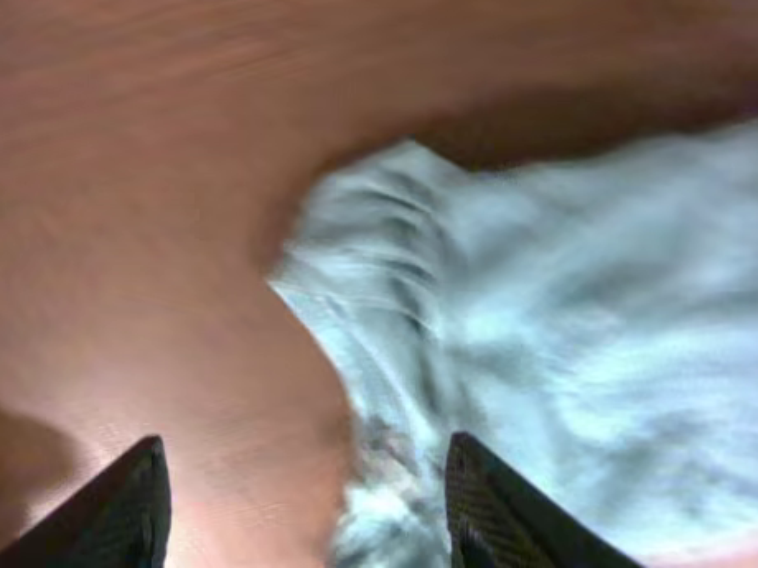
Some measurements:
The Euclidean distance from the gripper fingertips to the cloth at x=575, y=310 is 16.7 cm.
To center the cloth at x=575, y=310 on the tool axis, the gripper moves 11.0 cm right and 3.9 cm down.
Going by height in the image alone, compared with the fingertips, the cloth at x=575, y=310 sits higher.
